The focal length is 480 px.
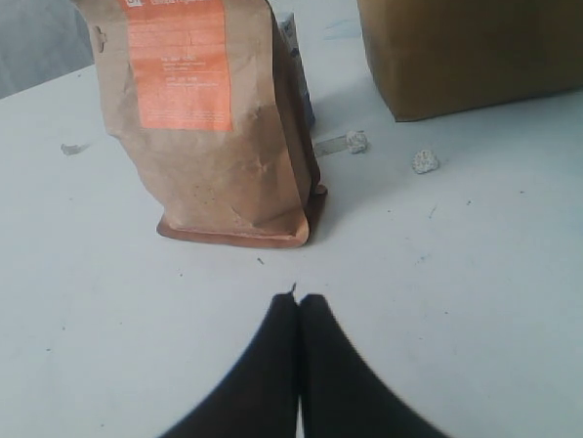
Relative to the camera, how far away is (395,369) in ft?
0.82

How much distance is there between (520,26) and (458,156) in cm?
9.7

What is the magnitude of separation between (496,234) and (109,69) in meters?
0.25

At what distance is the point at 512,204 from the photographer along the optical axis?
31.9 cm

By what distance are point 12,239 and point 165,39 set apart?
0.25 m

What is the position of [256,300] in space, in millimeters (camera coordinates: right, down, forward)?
(-22, 50, 299)

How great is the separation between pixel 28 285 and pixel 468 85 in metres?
0.36

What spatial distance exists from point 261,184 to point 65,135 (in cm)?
34.1

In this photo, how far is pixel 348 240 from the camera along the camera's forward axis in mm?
324

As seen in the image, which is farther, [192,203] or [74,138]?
[74,138]

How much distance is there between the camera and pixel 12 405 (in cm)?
27.7

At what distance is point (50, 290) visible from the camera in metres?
0.34

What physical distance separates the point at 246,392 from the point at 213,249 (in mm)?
269

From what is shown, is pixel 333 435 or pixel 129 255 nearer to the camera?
pixel 333 435

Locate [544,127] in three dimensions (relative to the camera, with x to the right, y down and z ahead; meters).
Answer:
(0.196, -0.071, 0.373)

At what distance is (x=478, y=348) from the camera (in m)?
0.25

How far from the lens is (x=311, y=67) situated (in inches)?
21.39

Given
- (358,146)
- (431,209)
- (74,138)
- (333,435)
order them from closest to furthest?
(333,435) < (431,209) < (358,146) < (74,138)

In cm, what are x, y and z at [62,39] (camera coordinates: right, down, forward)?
(-33.1, -25.9, 69.2)

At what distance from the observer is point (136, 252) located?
1.161 feet

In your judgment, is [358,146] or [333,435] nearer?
[333,435]

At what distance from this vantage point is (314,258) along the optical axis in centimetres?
31.7

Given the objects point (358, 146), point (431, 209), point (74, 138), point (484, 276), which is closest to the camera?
point (484, 276)
